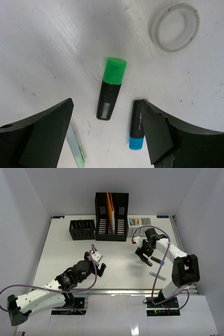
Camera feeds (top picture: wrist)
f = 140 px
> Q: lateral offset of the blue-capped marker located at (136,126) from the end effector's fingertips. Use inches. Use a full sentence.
Compared with the fingertips, the blue-capped marker located at (136,126) sits off to the side by 1.9 in right.
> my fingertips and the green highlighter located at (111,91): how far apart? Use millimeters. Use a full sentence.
Right now, the green highlighter located at (111,91) is 44 mm from the gripper tips.
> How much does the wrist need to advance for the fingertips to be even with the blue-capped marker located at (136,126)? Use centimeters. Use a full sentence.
Along the tool axis, the blue-capped marker located at (136,126) sits beyond the tool tip by 1.3 cm.
